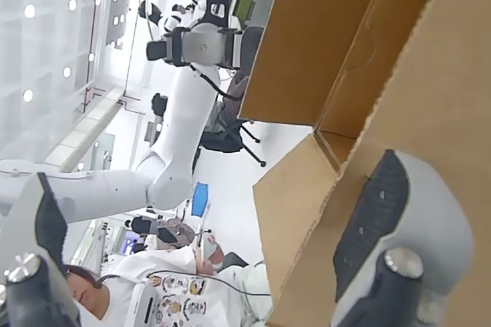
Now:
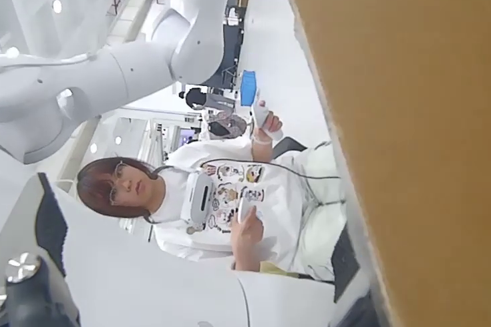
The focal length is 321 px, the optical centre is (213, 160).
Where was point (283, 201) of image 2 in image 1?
[223, 315]
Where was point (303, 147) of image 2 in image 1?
[245, 263]
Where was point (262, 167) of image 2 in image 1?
[204, 280]
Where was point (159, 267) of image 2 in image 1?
out of view
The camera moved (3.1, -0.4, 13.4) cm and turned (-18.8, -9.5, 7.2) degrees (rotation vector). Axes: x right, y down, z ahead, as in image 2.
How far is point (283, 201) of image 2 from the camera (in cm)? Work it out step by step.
Match in image 1: (223, 315)
Lens distortion: small
With the camera's turn undone = (223, 315) rotated by (18.8, 9.5, -7.2) degrees = (286, 196)
Parallax in y = 196 − 201 = -5 px, too small to triangulate
Estimated depth ≈ 99.3 cm
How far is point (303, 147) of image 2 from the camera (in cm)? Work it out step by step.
Match in image 1: (245, 263)
Lens distortion: small
With the camera's turn undone = (245, 263) rotated by (18.8, 9.5, -7.2) degrees = (304, 148)
Parallax in x = 304 − 303 = 1 px, too small to triangulate
Estimated depth ≈ 102.9 cm
